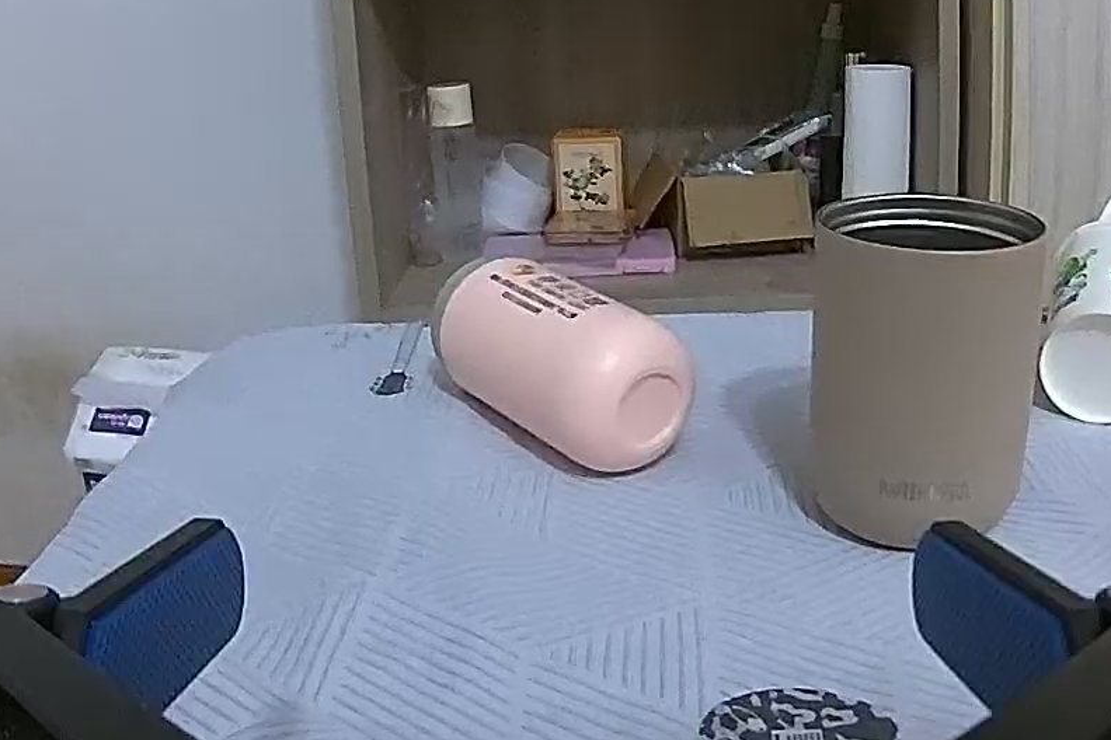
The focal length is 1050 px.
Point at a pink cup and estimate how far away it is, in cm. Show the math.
Pixel: (566, 367)
Edges: (526, 433), (597, 291)
Size in pixels = √((597 − 526)² + (433 − 291)²) = 159 px
Real size ≈ 6.0 cm
Depth = focal length × real size ÷ size in pixels = 1050 × 6.0 ÷ 159 = 39.6 cm
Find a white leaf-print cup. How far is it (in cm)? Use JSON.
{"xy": [1110, 325], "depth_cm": 38.9}
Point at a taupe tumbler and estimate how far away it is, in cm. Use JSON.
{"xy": [923, 367], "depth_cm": 30.2}
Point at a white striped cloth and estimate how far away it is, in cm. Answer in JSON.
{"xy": [556, 585], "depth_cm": 32.0}
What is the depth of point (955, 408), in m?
0.30
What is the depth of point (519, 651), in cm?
28.5
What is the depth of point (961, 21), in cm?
79.0
